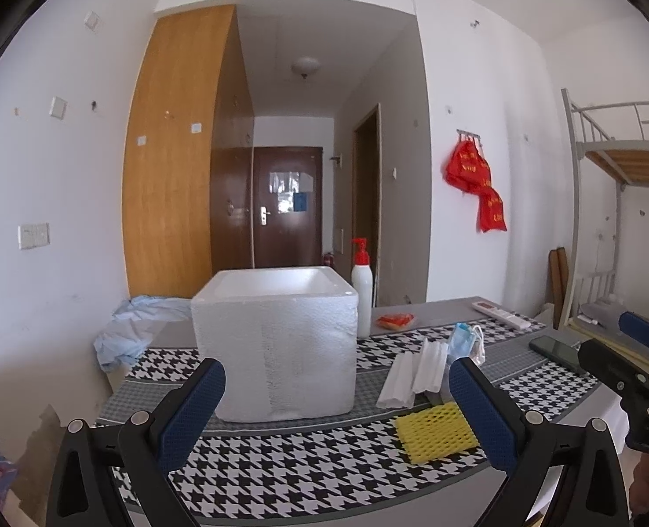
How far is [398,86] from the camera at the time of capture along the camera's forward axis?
1.734 m

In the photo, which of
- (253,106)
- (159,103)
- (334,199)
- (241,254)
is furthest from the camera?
(334,199)

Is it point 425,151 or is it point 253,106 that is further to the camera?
point 253,106

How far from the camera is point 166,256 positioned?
1.377 meters

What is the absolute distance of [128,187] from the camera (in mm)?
1253

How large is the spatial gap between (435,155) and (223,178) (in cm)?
139.0

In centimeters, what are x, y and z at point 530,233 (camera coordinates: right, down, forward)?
(161.3, -26.4, 168.0)

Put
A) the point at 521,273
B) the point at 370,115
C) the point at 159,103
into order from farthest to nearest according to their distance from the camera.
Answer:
the point at 370,115
the point at 521,273
the point at 159,103

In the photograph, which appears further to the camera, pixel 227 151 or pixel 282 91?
pixel 282 91

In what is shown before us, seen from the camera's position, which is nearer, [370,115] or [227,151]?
[227,151]

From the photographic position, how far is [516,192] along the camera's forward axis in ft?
5.229

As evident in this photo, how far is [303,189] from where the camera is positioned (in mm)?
3914

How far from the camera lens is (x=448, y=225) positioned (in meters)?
1.530

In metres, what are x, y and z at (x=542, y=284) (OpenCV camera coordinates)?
(1.911, 0.150, 1.805)

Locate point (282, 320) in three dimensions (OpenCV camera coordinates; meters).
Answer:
(-0.042, 0.058, 0.267)

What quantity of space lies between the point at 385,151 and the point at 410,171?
49.4cm

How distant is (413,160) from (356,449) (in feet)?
5.798

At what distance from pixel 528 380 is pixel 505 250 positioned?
1.679 meters

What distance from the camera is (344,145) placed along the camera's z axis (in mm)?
3273

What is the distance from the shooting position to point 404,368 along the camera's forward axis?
14.19 inches

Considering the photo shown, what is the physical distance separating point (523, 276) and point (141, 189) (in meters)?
2.734

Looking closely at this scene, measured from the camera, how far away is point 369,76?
7.486 ft

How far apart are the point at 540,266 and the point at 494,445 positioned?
8.056ft
